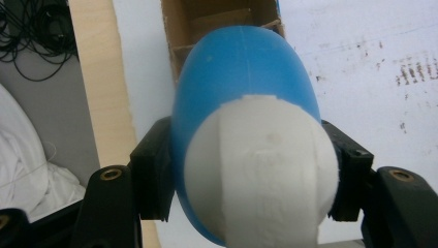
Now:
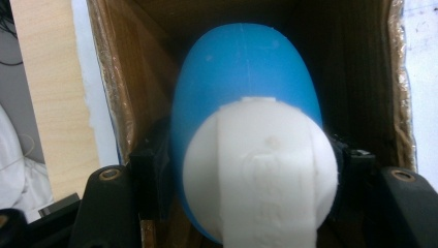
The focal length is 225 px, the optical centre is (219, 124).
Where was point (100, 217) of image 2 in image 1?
on the gripper
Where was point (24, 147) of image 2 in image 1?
[47, 153]
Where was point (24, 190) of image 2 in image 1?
[47, 192]
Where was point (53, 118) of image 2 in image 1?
[104, 121]
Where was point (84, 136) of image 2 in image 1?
[126, 134]
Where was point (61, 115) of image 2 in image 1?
[110, 119]
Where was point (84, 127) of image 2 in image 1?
[126, 127]
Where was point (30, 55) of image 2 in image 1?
[89, 78]
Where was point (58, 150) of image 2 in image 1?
[107, 144]
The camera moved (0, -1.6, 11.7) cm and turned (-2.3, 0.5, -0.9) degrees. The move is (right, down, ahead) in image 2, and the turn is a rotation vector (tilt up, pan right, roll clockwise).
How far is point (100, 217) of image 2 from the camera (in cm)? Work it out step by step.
In image 1: it moves with the camera, so can't triangulate
Depth by eye: about 5.7 cm
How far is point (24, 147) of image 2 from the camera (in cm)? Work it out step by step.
In image 1: (47, 153)
Lens distortion: small
With the camera's turn undone = (47, 153) rotated by (2.3, -0.5, 0.9) degrees = (44, 141)
Shift in x = 44 - 24 = 20 px
Pixels from centre = 44 - 219 = -175 px
Depth = (focal length * move right - pixels from centre * move ahead) / shift = (225 * 0 - (-175) * 11.7) / 20 = (0 - (-2047.5)) / 20 = 2047.5 / 20 = 102.4 cm
